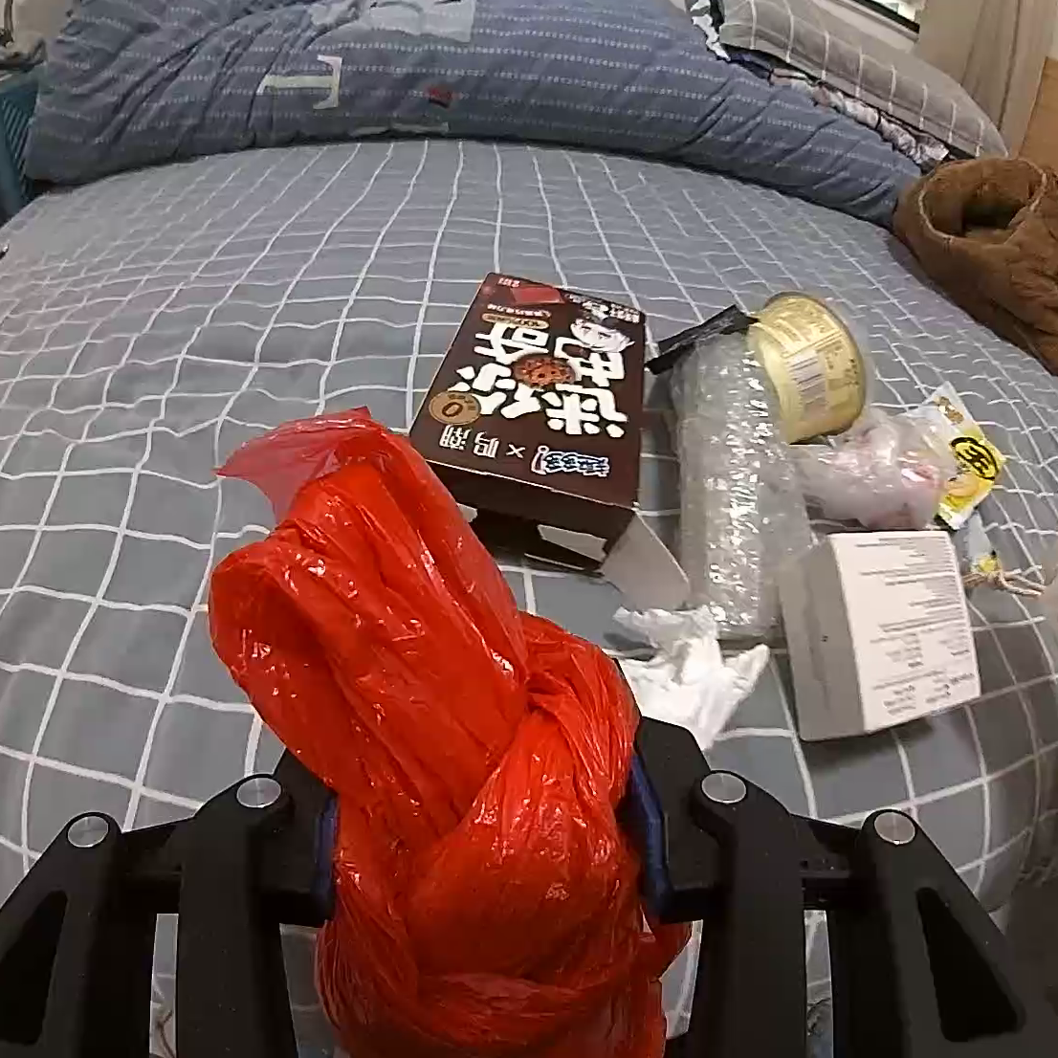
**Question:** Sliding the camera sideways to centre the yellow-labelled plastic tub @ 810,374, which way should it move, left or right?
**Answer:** Right

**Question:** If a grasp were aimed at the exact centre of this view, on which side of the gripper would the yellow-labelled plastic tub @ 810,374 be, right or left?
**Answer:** Right

